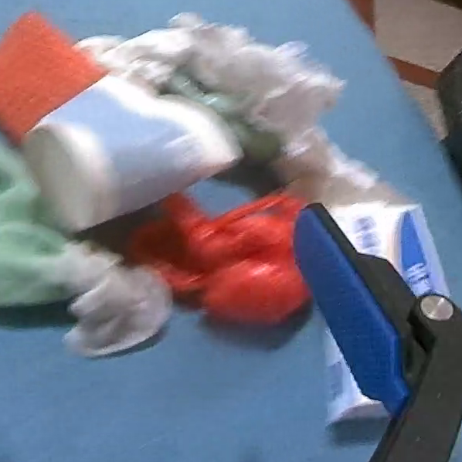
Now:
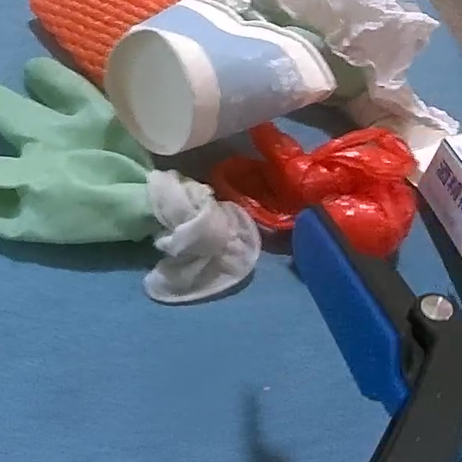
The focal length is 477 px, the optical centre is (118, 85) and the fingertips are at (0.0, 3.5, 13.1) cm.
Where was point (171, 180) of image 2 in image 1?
[82, 252]
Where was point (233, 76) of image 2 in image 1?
[130, 160]
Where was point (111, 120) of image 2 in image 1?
[36, 197]
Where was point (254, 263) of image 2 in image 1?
[164, 320]
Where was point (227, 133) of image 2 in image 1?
[133, 208]
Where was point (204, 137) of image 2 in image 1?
[109, 214]
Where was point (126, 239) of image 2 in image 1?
[47, 303]
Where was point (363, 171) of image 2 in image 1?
[259, 237]
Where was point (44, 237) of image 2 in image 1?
out of view
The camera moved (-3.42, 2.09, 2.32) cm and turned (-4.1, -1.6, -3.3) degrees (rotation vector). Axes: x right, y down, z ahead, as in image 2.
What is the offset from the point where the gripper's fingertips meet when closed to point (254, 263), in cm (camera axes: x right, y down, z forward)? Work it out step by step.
Match in image 1: (164, 320)
Lens distortion: too large to triangulate
Depth ≈ 17.3 cm
Right of the camera ≈ 5.3 cm
Down from the camera ≈ 7.0 cm
From the fingertips = (right, down, depth) - fingertips = (5.3, 7.0, 17.3) - (0.0, 3.5, 13.1) = (5.3, 3.5, 4.2) cm
Between the fingers? no
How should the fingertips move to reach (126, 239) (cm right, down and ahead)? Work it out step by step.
Match in image 1: (47, 303)
Lens distortion: too large to triangulate
Depth ≈ 17.7 cm
Right of the camera ≈ 0.3 cm
Down from the camera ≈ 6.0 cm
From the fingertips = (right, down, depth) - fingertips = (0.3, 6.0, 17.7) - (0.0, 3.5, 13.1) = (0.3, 2.5, 4.6) cm
Between the fingers? no
